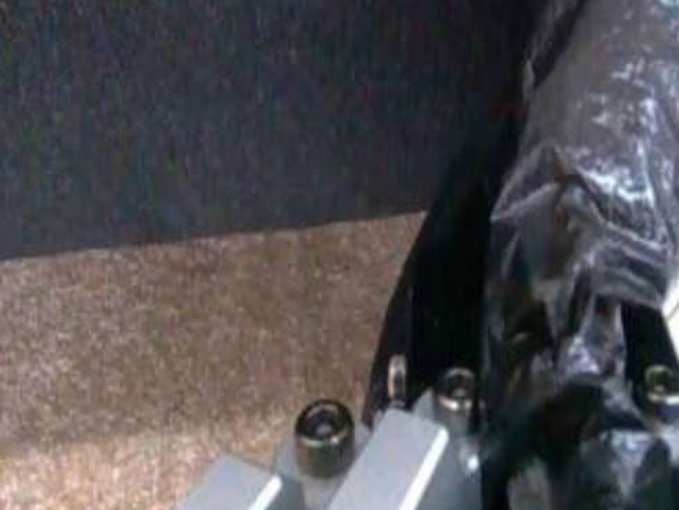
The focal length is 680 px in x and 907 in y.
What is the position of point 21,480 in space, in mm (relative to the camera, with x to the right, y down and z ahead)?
(-163, 88, 394)

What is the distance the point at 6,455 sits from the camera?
0.40m

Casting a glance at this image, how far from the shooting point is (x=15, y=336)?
41.9 centimetres

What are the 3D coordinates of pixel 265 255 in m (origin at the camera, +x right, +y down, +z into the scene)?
(-0.043, 0.000, 0.443)

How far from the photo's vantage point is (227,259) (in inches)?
17.34

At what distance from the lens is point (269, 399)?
41.6 cm

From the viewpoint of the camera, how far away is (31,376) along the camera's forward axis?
0.41m

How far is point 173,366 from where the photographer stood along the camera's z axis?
0.42 m

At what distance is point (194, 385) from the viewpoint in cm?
41.6

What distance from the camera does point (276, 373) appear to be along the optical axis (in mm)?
422

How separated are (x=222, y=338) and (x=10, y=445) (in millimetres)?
115

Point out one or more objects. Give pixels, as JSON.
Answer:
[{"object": "trash bin", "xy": [622, 148]}]
